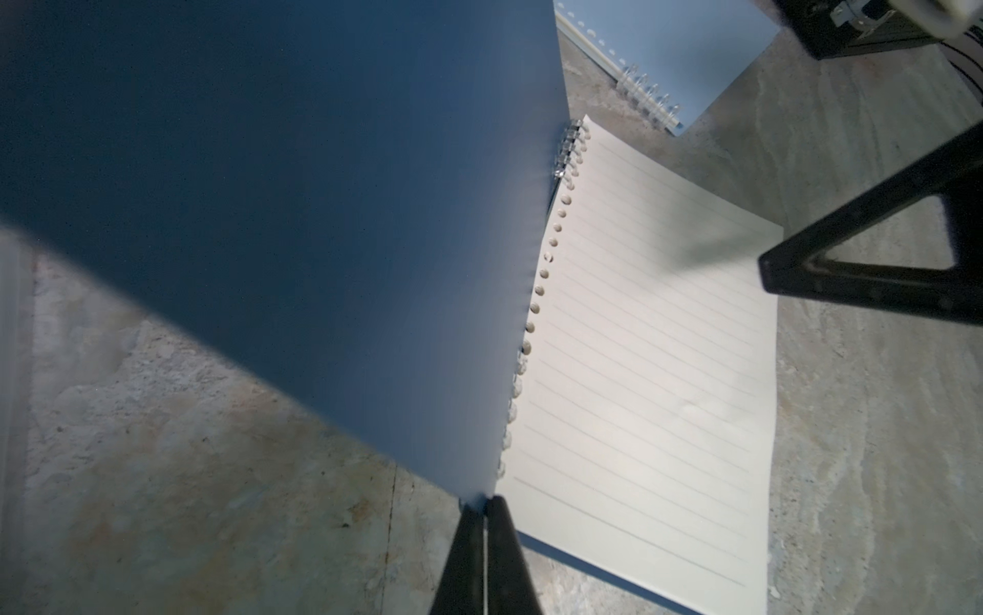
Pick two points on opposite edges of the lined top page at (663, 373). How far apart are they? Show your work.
Physical size ≈ 20.9 cm
Edges: (625, 579), (698, 186)
Size in pixels = √((698 - 625)² + (579 - 186)²) = 400 px
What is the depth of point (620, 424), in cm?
16.3
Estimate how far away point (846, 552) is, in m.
0.169
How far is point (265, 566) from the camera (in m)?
0.121
